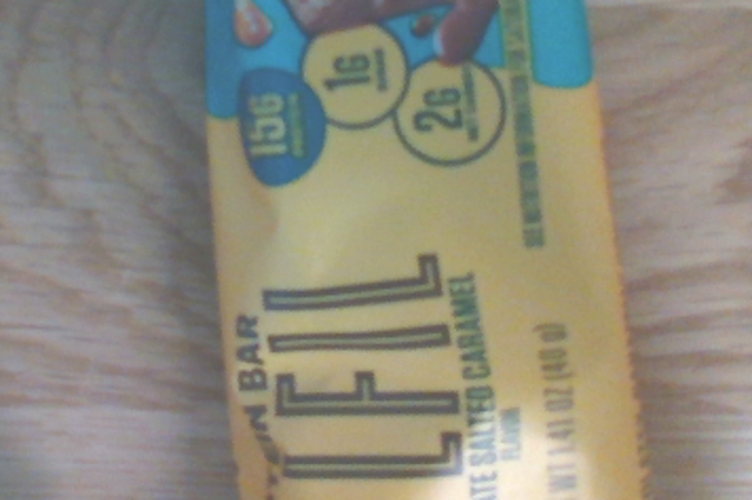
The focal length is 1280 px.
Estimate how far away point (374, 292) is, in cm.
14.8
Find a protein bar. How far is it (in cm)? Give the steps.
Pixel: (398, 155)
Opposite edges: (208, 120), (599, 105)
Apparent span = sqrt((599 - 208)^2 + (120 - 105)^2) = 391 px
Actual span ≈ 4.6 cm
Distance from the camera = focal length * actual span / apparent span = 1280 * 4.6 / 391 = 15.1 cm
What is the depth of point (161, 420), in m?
0.165
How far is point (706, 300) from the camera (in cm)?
16.8
